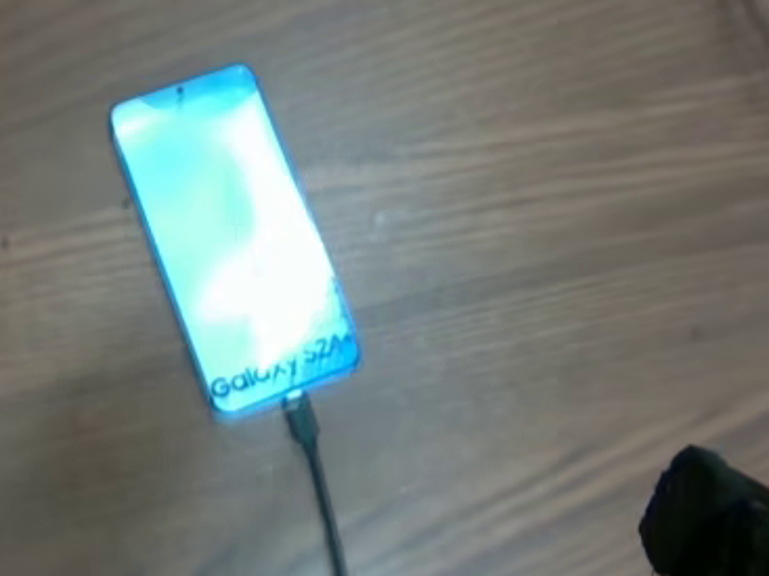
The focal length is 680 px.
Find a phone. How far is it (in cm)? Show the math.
Pixel: (235, 241)
Opposite edges: (178, 84), (291, 390)
Span in the image = sqrt((291 - 178)^2 + (390 - 84)^2) = 326 px
Physical span ≈ 15.5 cm
Distance from the camera = focal length * physical span / span in the image = 680 * 15.5 / 326 = 32.3 cm
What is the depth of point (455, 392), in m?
0.33
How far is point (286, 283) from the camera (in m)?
0.32
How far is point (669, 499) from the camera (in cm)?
9.3
